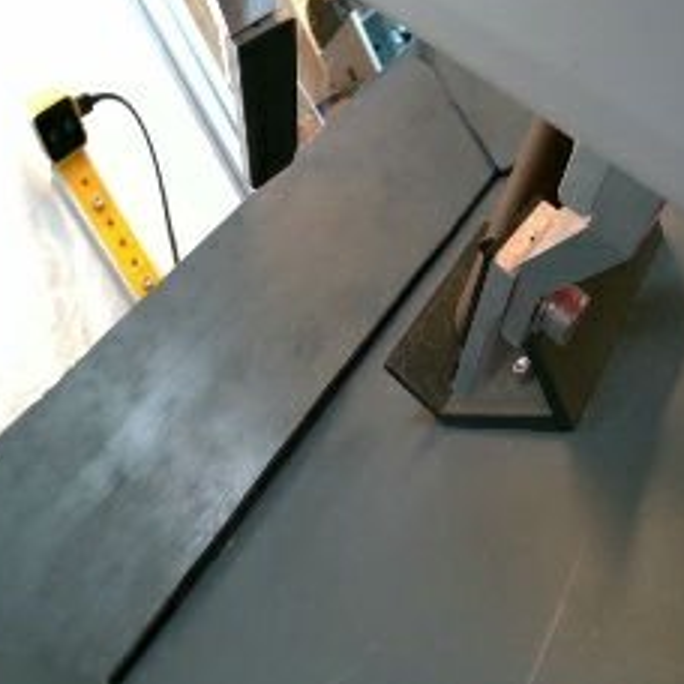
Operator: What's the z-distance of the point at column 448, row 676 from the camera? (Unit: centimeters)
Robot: 16.4
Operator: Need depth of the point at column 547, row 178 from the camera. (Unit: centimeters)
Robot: 18.9
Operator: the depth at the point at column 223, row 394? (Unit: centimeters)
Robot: 40.1
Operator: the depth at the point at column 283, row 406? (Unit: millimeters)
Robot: 394
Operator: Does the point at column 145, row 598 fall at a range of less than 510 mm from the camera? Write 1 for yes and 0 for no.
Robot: 1
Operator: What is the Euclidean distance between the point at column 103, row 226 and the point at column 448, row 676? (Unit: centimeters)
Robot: 48.1
